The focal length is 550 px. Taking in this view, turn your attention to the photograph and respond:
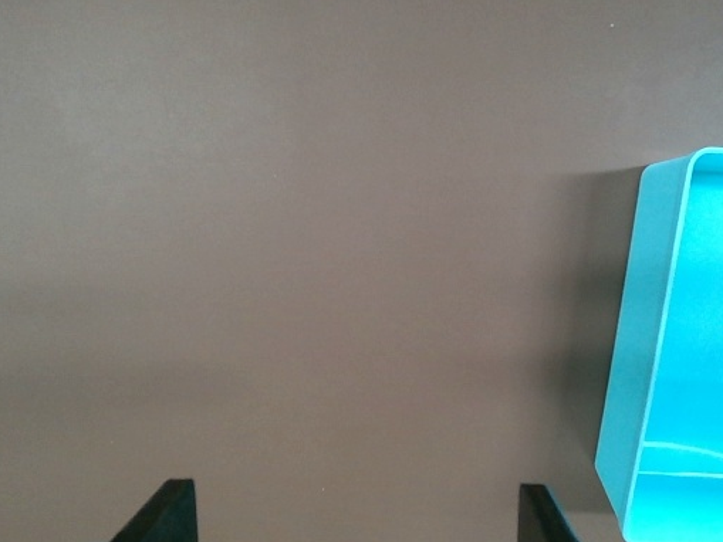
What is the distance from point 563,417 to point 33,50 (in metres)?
0.586

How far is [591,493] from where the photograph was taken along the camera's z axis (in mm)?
531

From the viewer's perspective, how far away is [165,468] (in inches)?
22.00

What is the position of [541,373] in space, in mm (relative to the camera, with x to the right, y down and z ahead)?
(174, 99, 515)

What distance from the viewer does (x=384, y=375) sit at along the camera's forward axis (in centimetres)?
52.6

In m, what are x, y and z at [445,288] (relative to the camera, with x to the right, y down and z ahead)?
(0.078, 0.017, 0.508)

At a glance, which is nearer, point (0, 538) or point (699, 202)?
point (699, 202)

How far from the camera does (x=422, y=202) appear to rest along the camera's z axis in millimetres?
497

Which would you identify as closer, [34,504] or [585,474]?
[585,474]

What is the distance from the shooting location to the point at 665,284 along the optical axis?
0.404 meters

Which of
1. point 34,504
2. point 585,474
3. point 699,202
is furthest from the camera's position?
point 34,504

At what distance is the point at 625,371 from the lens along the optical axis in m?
0.466

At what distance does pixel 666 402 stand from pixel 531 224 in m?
0.222

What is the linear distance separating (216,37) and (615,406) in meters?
0.481

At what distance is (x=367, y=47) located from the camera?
48.0 cm

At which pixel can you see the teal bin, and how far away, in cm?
(637, 379), 43.8 cm

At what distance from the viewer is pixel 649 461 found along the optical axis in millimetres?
519

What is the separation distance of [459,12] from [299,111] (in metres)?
0.161
